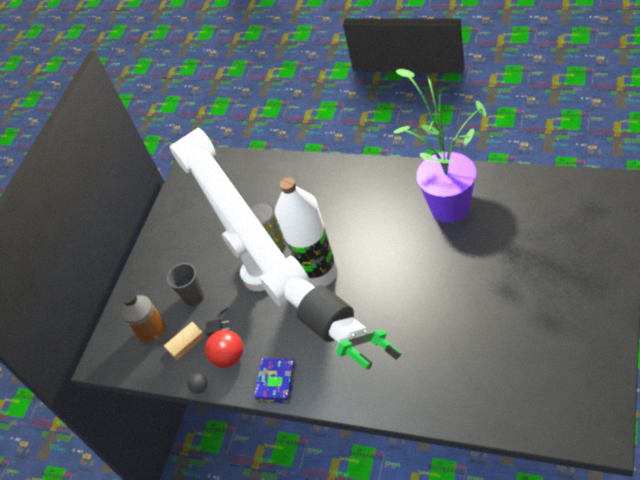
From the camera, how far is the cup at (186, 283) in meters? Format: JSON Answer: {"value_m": 1.9}
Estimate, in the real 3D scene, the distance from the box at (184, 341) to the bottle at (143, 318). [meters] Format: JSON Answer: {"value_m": 0.1}
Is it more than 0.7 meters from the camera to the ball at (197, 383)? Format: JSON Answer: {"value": true}
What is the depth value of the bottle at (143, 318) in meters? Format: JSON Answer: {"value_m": 1.8}
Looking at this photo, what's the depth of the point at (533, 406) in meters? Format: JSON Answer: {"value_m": 1.6}
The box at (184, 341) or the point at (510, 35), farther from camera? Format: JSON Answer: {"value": "point at (510, 35)"}
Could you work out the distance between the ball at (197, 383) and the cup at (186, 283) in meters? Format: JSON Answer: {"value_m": 0.3}
